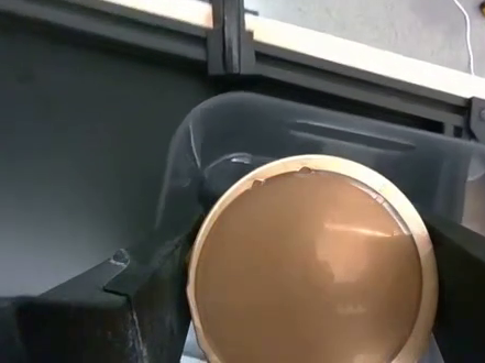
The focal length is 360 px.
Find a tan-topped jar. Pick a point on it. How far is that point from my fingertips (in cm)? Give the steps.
Where the fingertips would meet: at (311, 223), depth ≈ 10.9 cm
Tan-topped jar: at (312, 263), depth ≈ 8.5 cm
Ahead = object depth − fingertip depth = 8.5 − 10.9 = -2.4 cm
Right of the fingertips ≈ -0.2 cm
Down from the fingertips ≈ 0.5 cm
Total distance = √(ahead² + right² + down²) = √((-2.4)² + (-0.2)² + 0.5²) = 2.5 cm
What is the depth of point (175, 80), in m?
0.206
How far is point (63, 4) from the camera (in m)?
0.184
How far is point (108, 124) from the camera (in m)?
0.197
